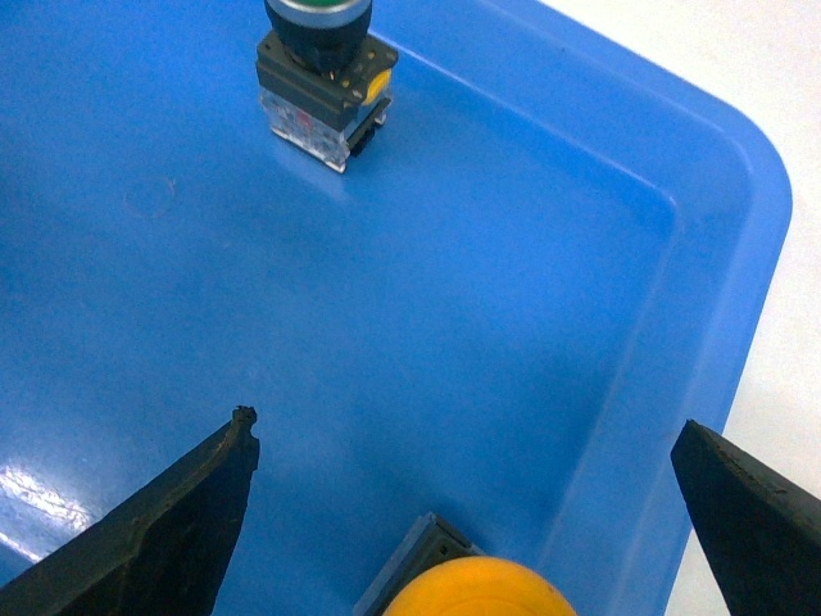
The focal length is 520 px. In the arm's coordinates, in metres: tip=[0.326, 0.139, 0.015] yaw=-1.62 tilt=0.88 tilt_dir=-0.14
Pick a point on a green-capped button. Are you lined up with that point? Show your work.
Green-capped button: at (318, 80)
Spot straight below the gripper: (429, 462)
Offset right in the picture ≈ -0.040 m
Offset up in the picture ≈ 0.105 m
Picture right, in the arm's axes = (cos(yaw), sin(yaw)) = (cos(-1.62), sin(-1.62)) = (-0.049, -0.999)
Picture up, in the arm's axes = (-sin(yaw), cos(yaw)) = (0.999, -0.049)
Move = offset right * picture right + offset up * picture up = -0.040 * (-0.049, -0.999) + 0.105 * (0.999, -0.049) = (0.107, 0.035) m
Target = tip + move = (0.326, 0.139) + (0.107, 0.035) = (0.433, 0.174) m
Distance to move = sqrt(0.107^2 + 0.035^2) = 0.113 m
Lined up (within 0.02 m)? 0.113 >= 0.02, so no
